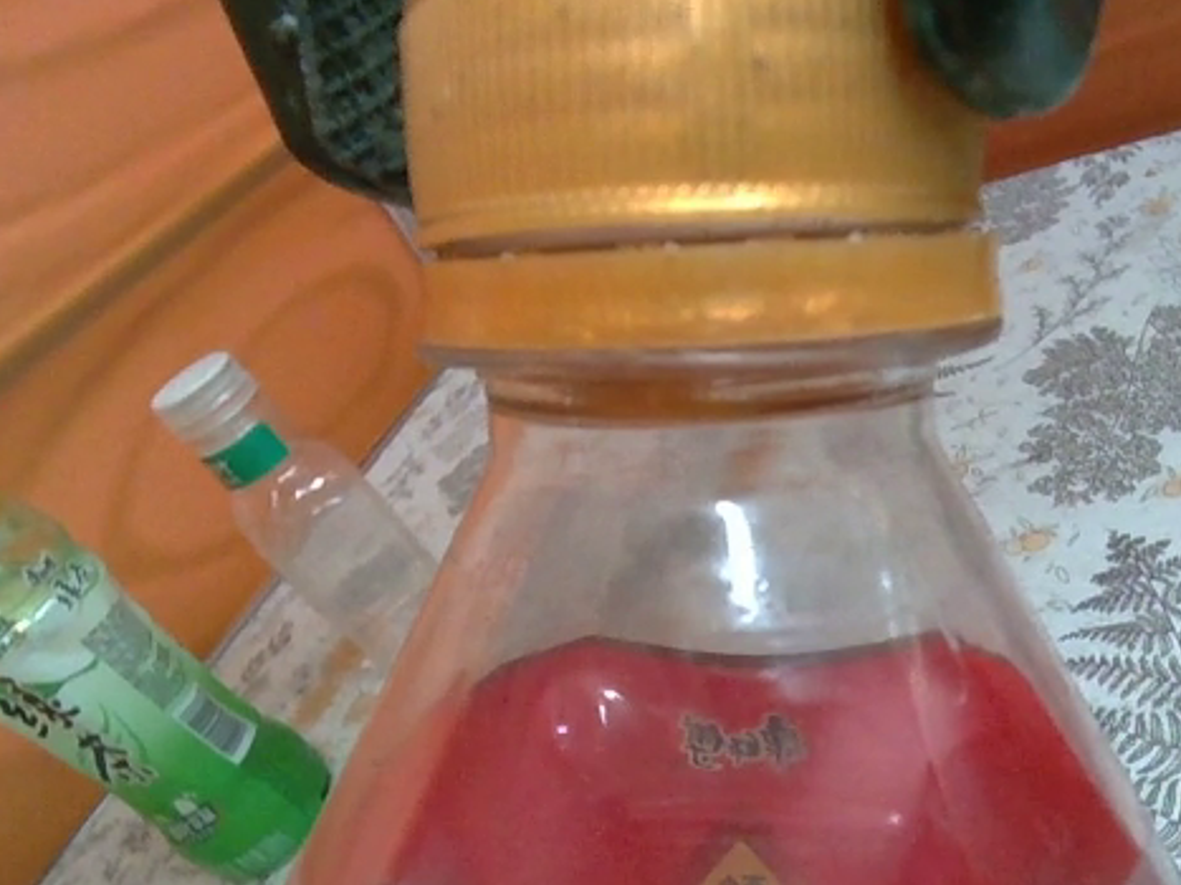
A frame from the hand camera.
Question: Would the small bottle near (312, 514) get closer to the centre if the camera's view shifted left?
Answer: yes

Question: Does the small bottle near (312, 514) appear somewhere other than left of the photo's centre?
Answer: no

